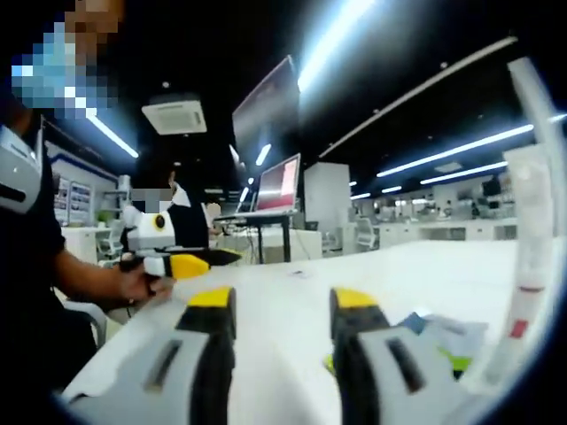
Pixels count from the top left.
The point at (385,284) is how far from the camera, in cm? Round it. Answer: About 32 centimeters
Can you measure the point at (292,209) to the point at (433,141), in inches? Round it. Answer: About 175 inches
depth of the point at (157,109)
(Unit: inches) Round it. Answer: About 77 inches
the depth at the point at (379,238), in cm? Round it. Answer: About 279 centimeters
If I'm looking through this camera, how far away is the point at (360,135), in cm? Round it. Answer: About 354 centimeters
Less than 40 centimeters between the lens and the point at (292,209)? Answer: Nope
